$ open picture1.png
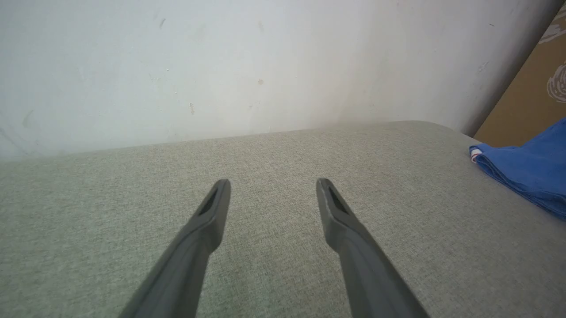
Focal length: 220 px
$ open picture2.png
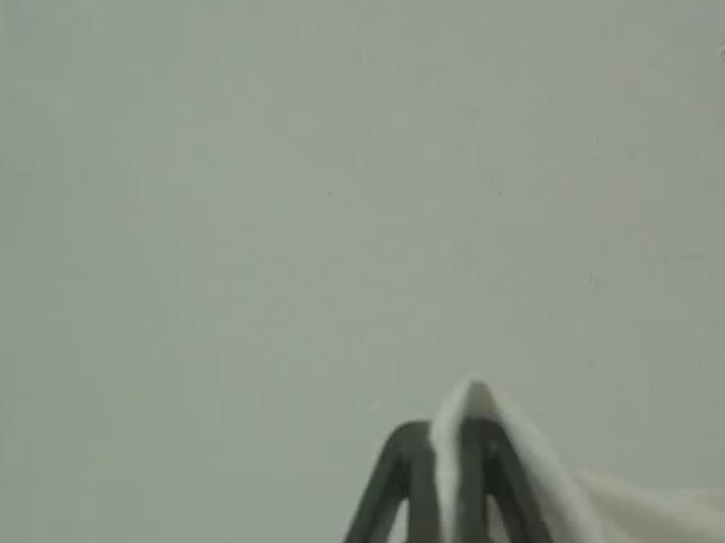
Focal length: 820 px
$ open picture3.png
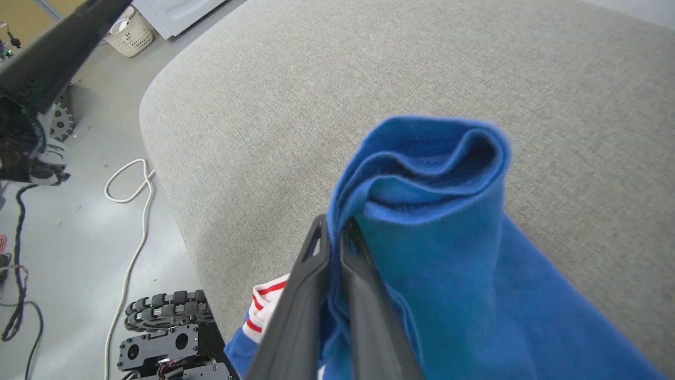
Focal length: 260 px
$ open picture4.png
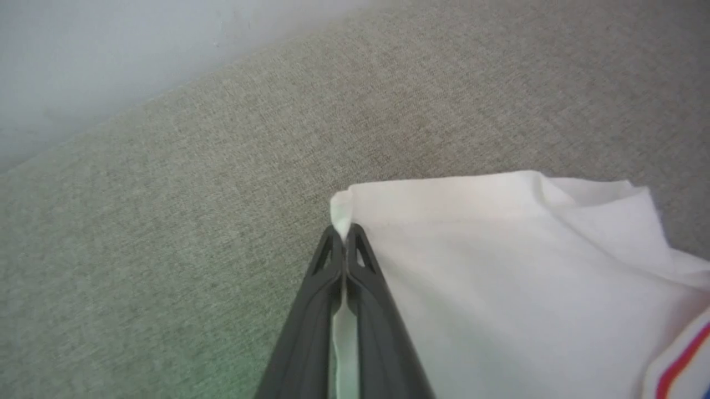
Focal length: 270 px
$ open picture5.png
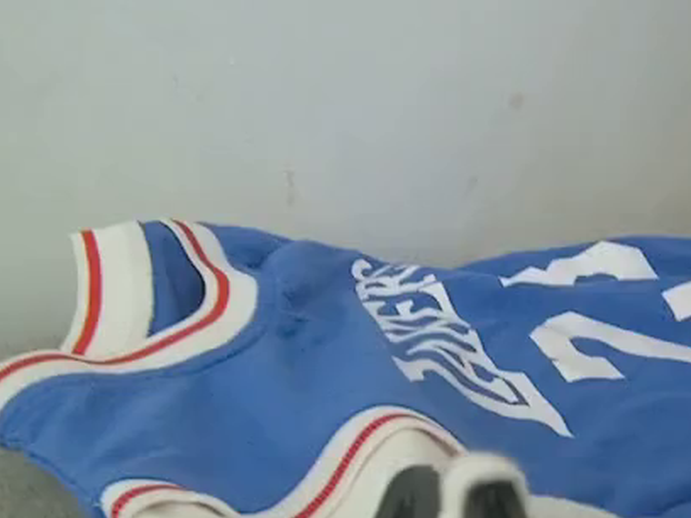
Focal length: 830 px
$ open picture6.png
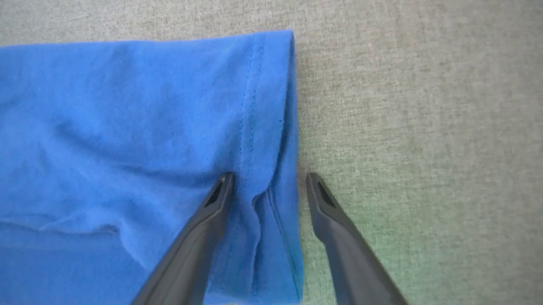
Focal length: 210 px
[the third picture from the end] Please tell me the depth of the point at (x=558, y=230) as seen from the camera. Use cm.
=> 11.4 cm
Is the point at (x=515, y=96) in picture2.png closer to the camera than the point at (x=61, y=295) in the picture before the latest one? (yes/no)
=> Yes
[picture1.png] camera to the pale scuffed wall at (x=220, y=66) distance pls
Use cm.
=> 35.7 cm
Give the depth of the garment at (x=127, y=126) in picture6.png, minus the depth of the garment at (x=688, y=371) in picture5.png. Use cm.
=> -21.2 cm
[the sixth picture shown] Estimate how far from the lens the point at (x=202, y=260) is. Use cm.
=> 6.9 cm
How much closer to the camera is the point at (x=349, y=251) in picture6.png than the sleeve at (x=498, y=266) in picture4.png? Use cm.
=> 4.4 cm
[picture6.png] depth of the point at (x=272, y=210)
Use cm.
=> 9.8 cm
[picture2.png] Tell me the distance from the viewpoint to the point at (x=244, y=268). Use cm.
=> 31.4 cm
